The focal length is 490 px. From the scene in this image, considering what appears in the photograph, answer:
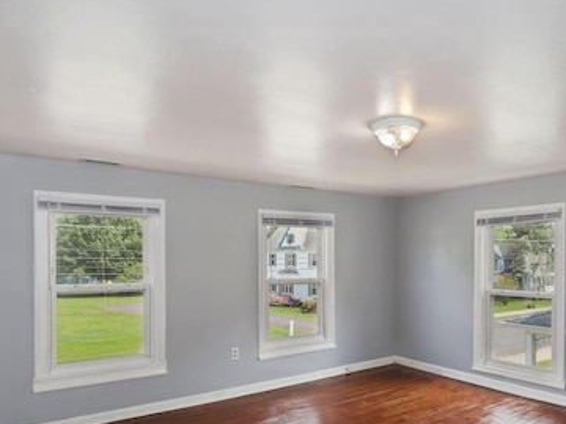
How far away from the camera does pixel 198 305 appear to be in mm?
4916

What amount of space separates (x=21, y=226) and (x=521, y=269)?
4.69 meters

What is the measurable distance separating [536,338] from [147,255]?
401 cm

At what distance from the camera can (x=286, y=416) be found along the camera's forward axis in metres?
4.34

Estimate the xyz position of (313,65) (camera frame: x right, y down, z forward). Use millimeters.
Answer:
(134, -608, 2071)

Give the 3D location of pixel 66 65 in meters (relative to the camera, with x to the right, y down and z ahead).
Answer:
(-0.90, -0.61, 2.21)

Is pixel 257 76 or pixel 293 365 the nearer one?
pixel 257 76

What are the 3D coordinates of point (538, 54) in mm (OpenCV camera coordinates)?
(1017, -628, 1880)

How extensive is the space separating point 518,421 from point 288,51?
12.4 feet

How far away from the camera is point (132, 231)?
4.73 metres

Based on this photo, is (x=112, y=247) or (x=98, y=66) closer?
(x=98, y=66)

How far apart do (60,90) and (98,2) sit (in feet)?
3.35

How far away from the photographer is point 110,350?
181 inches

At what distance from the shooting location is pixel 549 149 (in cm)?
351

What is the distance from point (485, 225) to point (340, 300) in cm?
192

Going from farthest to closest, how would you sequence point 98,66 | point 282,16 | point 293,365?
point 293,365 > point 98,66 > point 282,16

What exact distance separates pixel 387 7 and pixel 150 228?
368cm

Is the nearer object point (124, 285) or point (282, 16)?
point (282, 16)

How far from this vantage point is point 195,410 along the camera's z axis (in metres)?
4.64

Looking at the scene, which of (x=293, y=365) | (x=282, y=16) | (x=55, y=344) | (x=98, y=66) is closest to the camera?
(x=282, y=16)

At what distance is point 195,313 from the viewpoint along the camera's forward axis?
489cm

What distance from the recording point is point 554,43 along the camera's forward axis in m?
1.78

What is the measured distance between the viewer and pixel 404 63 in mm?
2006
